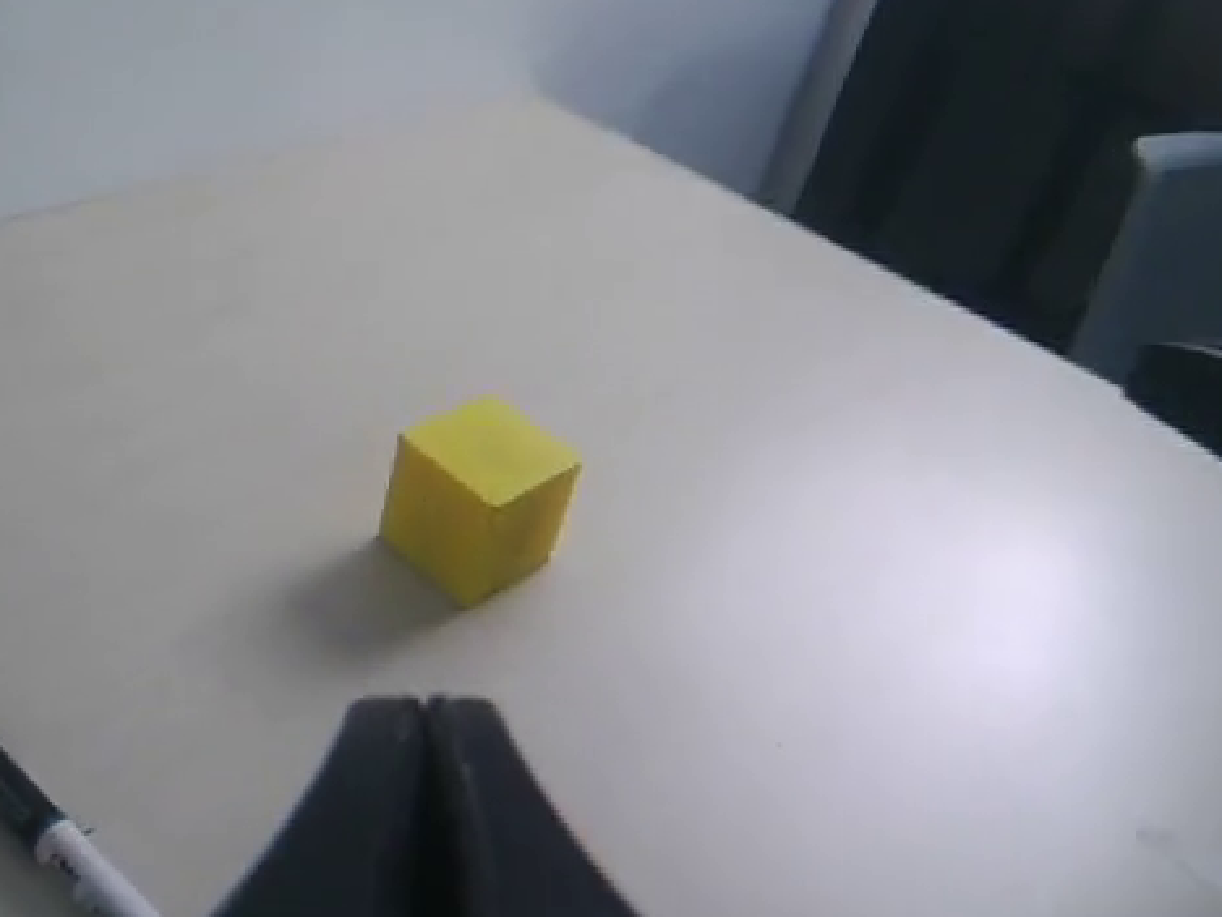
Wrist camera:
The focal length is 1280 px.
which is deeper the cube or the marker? The cube, I'd say.
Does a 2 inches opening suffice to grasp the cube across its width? No
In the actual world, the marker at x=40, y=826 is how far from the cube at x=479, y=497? Somewhere around 8.3 inches.
